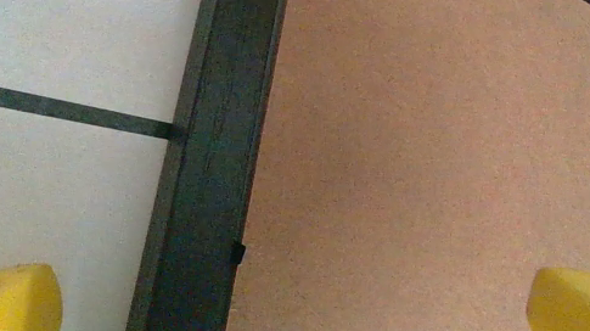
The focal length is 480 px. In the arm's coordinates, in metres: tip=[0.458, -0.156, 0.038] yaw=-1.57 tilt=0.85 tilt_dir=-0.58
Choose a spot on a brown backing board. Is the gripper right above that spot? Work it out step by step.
Brown backing board: at (472, 130)
Going straight down, the gripper lands at: (253, 280)
Offset right in the picture ≈ 0.080 m
Offset up in the picture ≈ 0.042 m
Picture right, in the arm's axes = (cos(yaw), sin(yaw)) = (cos(-1.57), sin(-1.57)) = (0.001, -1.000)
Picture up, in the arm's axes = (-sin(yaw), cos(yaw)) = (1.000, 0.001)
Move = offset right × picture right + offset up × picture up = 0.080 × (0.001, -1.000) + 0.042 × (1.000, 0.001) = (0.042, -0.080) m
New position = tip + move = (0.458, -0.156) + (0.042, -0.080) = (0.500, -0.236) m
Distance to move = √(0.042² + (-0.080)²) = 0.090 m
Lined up (within 0.02 m)? 0.090 ≥ 0.02, so no
